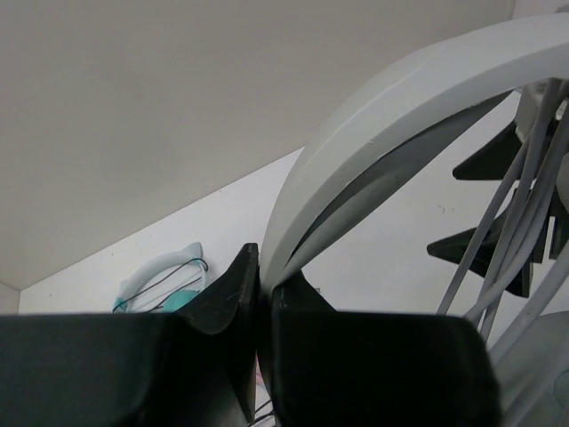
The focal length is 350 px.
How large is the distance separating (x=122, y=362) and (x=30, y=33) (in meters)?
0.573

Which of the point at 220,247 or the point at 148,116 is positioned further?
the point at 220,247

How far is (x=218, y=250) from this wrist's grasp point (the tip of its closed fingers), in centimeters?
52.1

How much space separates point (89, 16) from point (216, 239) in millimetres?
397

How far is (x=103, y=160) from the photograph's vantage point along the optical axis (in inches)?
23.60

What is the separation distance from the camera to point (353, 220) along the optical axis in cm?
10.1

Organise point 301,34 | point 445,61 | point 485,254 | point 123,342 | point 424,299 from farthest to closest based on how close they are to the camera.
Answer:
1. point 301,34
2. point 424,299
3. point 485,254
4. point 445,61
5. point 123,342

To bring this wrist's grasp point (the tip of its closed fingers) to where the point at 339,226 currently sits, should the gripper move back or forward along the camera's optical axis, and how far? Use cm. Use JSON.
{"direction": "back", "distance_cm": 4.9}

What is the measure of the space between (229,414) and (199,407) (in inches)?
0.96

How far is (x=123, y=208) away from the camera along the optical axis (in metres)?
0.686

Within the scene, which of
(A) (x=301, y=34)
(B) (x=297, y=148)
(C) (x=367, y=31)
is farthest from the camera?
(B) (x=297, y=148)

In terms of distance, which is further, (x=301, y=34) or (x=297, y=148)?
(x=297, y=148)

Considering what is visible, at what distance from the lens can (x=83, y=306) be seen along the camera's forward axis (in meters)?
0.660

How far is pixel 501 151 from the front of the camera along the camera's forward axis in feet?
0.985

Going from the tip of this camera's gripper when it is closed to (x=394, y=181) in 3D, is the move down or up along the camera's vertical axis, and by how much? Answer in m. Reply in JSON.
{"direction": "up", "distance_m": 0.027}

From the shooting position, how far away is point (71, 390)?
0.030 meters

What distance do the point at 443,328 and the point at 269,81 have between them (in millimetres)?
637

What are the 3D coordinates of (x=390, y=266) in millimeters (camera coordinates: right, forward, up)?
(167, 547, -78)

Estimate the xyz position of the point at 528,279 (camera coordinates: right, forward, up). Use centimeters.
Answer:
(17.1, 24.2, -4.4)

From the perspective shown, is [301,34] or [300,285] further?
[301,34]

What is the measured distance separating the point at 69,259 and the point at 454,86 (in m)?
0.812

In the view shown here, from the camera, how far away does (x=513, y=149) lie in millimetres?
293

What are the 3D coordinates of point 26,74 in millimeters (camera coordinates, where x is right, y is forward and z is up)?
(-352, 471, 194)

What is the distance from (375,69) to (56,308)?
78.3 cm

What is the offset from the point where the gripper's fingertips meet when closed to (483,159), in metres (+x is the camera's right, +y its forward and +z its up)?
(0.187, 0.166, 0.069)

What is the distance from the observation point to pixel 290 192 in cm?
9.7

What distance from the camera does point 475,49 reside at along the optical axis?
3.04 inches
